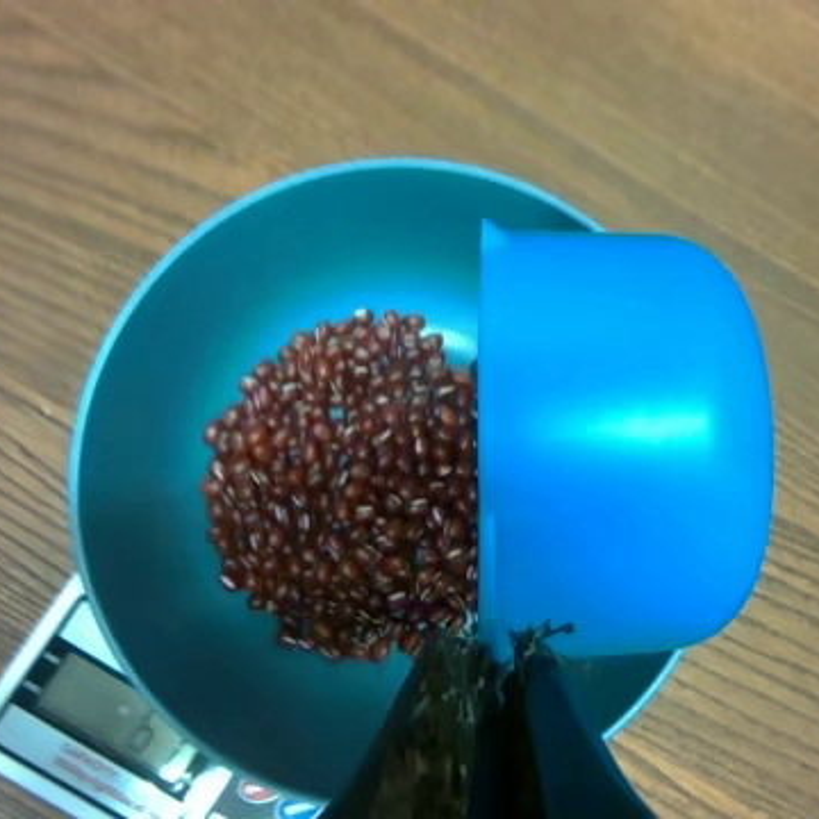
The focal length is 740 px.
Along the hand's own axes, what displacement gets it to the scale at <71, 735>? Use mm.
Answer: Shift 141 millimetres to the left, 123 millimetres down and 97 millimetres forward.
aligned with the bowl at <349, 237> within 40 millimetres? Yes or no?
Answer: No
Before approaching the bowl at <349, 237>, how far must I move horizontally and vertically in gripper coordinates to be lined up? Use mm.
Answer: The sideways and vertical offset from the gripper's axis to the bowl at <349, 237> is 48 millimetres to the left and 25 millimetres up.
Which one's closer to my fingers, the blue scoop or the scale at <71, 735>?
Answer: That would be the blue scoop.
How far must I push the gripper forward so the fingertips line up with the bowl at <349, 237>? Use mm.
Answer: 149 millimetres along the approach axis.
